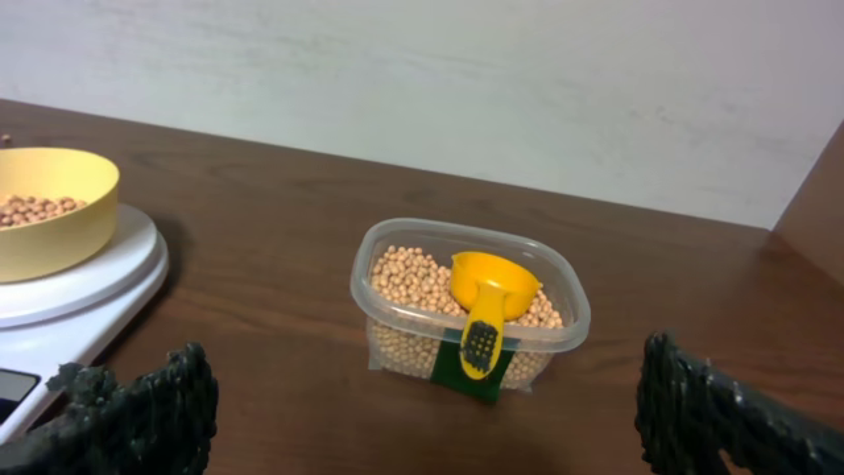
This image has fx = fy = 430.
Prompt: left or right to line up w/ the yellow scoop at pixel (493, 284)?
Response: right

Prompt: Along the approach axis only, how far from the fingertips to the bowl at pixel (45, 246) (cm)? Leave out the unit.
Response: 15.1

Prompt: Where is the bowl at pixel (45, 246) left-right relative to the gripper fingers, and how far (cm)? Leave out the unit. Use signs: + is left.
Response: 22.1

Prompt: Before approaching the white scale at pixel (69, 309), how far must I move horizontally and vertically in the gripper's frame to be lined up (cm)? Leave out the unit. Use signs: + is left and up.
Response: (21.7, -7.9)

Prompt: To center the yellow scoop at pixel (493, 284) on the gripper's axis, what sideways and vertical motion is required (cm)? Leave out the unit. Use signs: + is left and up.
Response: (-5.5, -9.5)

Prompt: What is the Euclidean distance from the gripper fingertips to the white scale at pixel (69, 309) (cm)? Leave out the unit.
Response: 27.3

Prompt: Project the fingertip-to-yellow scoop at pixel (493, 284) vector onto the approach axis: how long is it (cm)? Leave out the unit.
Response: 20.5

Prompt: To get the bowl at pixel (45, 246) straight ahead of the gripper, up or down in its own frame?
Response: down

